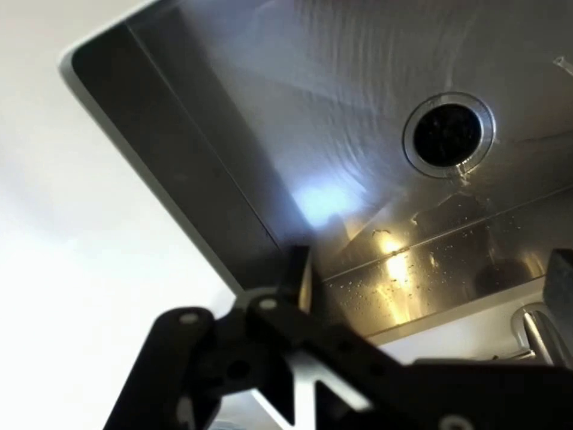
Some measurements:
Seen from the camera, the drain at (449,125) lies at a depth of 55.3 centimeters.
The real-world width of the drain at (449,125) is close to 11.4 centimeters.
